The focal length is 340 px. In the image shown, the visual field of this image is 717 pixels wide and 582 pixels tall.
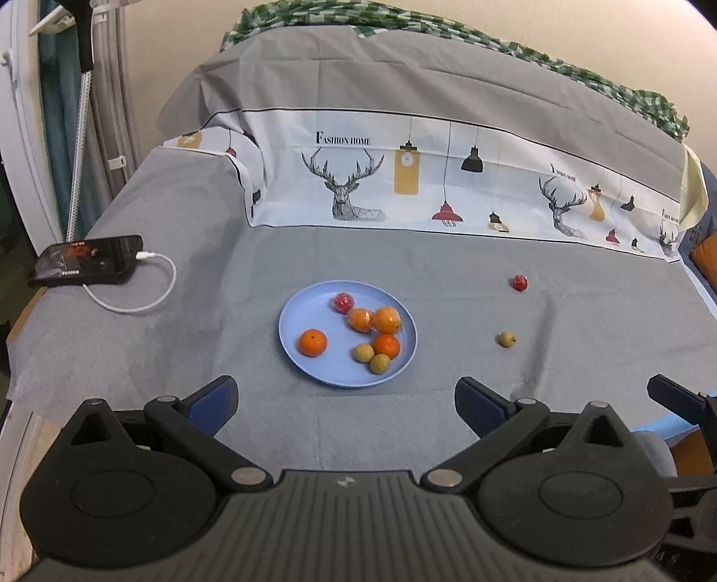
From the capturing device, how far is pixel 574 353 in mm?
494

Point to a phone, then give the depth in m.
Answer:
(88, 261), 0.300 m

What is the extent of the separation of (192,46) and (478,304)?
1018mm

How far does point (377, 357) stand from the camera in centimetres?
44.2

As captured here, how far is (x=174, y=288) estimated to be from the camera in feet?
1.155

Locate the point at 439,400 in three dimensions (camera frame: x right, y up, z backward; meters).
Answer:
(0.122, -0.138, -0.428)

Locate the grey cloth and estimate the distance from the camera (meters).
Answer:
(403, 268), 0.628 meters

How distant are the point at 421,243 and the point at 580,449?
0.662 meters

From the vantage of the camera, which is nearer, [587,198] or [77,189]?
[77,189]

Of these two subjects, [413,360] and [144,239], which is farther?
[413,360]

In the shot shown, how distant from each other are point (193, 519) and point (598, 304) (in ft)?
2.652

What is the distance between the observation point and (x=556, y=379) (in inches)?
17.83

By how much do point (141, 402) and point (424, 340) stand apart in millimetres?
399

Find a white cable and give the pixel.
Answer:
(174, 277)

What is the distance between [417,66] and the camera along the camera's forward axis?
62.5 cm

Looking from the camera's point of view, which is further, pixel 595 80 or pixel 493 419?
pixel 595 80

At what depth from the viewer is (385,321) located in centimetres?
46.5

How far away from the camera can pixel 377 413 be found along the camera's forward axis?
0.407m

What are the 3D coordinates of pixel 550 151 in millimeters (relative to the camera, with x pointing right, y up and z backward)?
(547, 401, -721)

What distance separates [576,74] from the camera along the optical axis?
0.656m
